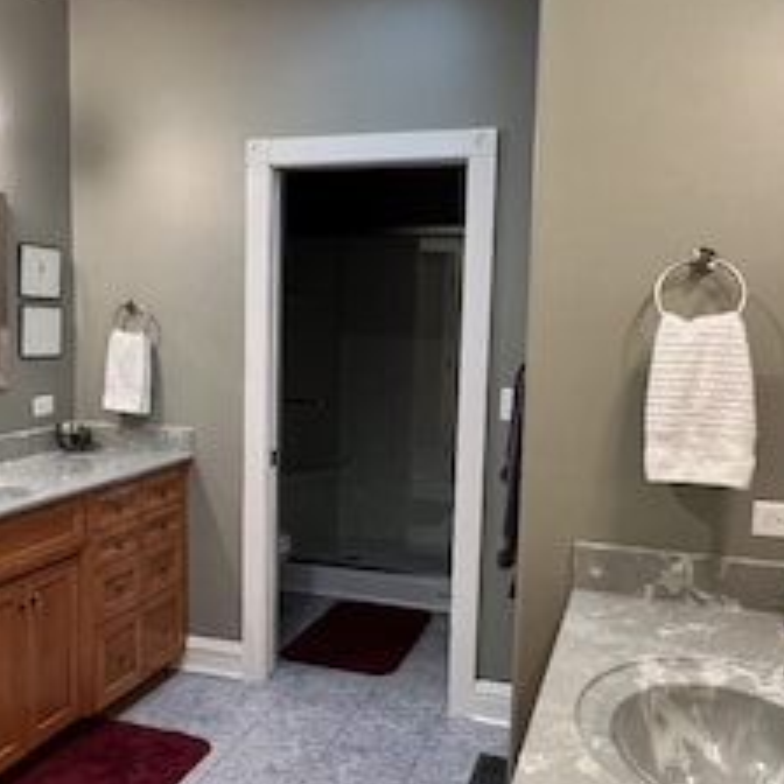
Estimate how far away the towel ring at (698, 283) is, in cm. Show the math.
Edge pixels: (651, 288), (748, 288)
Actual size ≈ 19.9 cm
Apparent size = 748 - 651 = 97 px
Focal length ≈ 900 px
Depth = focal length * actual size / apparent size = 900 * 19.9 / 97 = 184.6 cm
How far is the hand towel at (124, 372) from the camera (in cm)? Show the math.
Edge pixels: (130, 329), (127, 416)
Actual size ≈ 34.6 cm
Apparent size = sqrt((130 - 127)^2 + (416 - 329)^2) = 87 px
Depth = focal length * actual size / apparent size = 900 * 34.6 / 87 = 357.9 cm
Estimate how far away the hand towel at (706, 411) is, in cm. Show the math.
Edge pixels: (703, 314), (698, 487)
Actual size ≈ 34.0 cm
Apparent size = sqrt((703 - 698)^2 + (487 - 314)^2) = 173 px
Depth = focal length * actual size / apparent size = 900 * 34.0 / 173 = 176.9 cm
